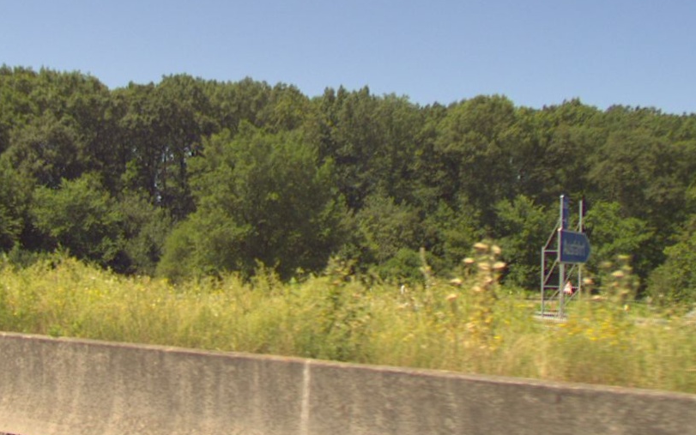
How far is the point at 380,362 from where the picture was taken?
5.29 meters

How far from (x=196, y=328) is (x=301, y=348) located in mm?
1058

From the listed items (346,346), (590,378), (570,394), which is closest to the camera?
(570,394)

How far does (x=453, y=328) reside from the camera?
5.76m

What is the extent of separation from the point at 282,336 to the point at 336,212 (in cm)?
6202

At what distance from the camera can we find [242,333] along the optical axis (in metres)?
6.07

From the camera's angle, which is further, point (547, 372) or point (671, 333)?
point (671, 333)

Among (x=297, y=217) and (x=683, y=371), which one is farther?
(x=297, y=217)

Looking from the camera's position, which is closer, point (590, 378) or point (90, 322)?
point (590, 378)

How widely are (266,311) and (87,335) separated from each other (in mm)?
1543

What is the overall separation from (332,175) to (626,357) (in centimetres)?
6434

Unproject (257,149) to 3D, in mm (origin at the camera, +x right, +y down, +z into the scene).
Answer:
(-5280, -3819, 49671)

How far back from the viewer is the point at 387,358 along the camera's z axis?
17.5ft

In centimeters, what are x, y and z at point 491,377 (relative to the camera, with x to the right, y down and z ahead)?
(71, 80, 463)

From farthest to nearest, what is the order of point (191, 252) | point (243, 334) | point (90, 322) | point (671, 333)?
1. point (191, 252)
2. point (90, 322)
3. point (243, 334)
4. point (671, 333)

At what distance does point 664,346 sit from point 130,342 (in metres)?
3.65

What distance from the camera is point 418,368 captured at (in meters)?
5.28

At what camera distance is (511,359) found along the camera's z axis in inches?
207

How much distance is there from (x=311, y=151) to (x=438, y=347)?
45887 mm

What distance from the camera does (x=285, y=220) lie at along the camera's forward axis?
5113cm

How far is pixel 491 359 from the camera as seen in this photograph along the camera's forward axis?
5.25m

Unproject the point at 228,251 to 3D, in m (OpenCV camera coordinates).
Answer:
(-7.19, 1.97, 51.26)

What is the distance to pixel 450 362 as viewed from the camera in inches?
208
